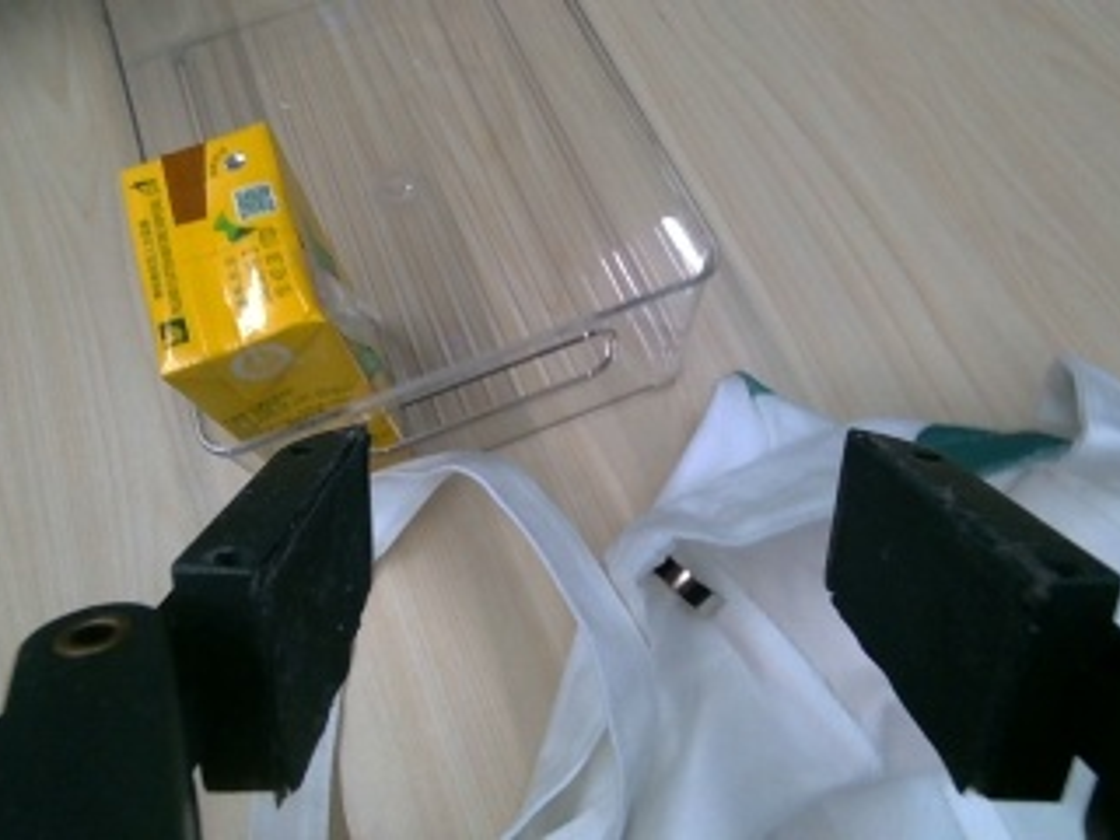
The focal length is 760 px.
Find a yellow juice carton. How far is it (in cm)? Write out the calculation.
Location: (267, 344)
Edges: (191, 149), (293, 421)
Size in the image = √((293 − 191)² + (421 − 149)²) = 290 px
True size ≈ 7.4 cm
Depth = focal length × true size / size in the image = 760 × 7.4 / 290 = 19.4 cm
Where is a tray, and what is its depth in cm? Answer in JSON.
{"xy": [488, 180], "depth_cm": 32.7}
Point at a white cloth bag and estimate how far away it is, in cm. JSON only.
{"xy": [733, 733], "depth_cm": 21.5}
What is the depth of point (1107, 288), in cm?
29.1
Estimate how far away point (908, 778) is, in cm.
20.1
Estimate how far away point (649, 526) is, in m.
0.213
